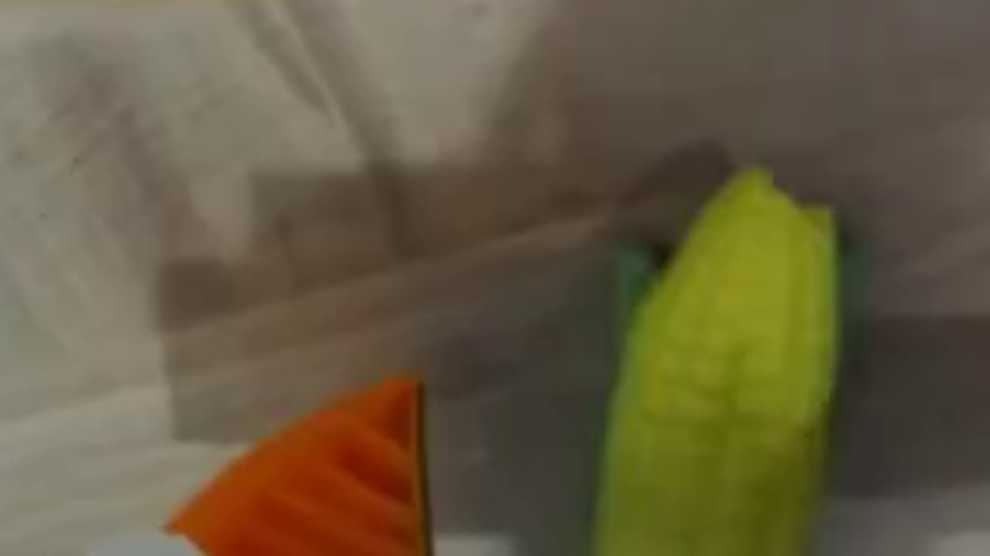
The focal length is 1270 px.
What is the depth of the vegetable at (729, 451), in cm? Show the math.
True span ≈ 3.0 cm
Edges: (603, 436), (825, 463)
Span in pixels = √((825 - 603)² + (463 - 436)²) = 224 px
Depth = focal length · true span / span in pixels = 1270 · 3.0 / 224 = 17.0 cm
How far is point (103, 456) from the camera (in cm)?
20.7
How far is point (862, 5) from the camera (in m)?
0.175
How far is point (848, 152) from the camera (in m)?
0.185
